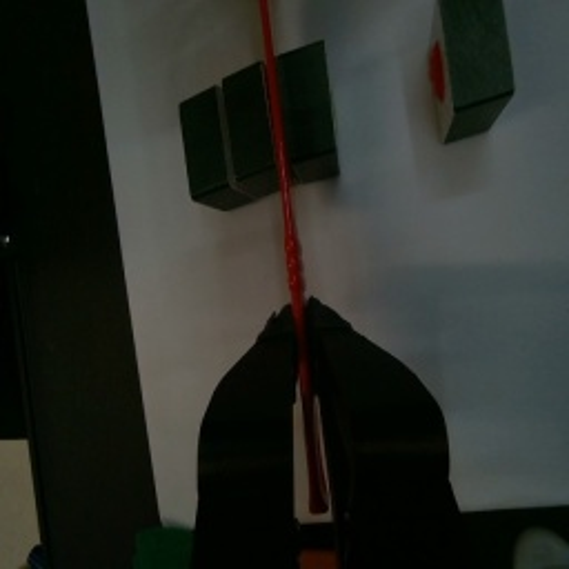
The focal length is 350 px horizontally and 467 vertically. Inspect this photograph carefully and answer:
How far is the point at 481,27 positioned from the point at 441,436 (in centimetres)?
10.7

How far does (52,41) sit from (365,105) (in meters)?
0.201

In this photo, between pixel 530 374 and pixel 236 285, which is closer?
pixel 530 374

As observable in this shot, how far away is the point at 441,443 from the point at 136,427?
197 millimetres

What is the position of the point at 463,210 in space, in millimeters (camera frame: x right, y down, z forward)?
(80, -26, 157)

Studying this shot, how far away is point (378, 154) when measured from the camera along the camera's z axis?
0.544 feet

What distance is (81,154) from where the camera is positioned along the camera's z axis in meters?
0.218

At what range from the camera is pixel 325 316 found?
0.398ft

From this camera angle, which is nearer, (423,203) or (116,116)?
(423,203)

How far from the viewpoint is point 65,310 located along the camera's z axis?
0.749 feet

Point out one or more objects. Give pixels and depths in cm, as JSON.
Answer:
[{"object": "black table", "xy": [41, 290], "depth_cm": 23.4}]

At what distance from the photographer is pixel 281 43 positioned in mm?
177

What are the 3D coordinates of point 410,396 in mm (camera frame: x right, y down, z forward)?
(27, 18, 76)

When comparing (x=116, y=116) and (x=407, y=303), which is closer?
(x=407, y=303)

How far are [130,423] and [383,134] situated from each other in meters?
0.195

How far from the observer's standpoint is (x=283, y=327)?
116mm

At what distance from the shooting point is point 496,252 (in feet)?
0.504

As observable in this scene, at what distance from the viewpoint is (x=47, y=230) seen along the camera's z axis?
229 mm
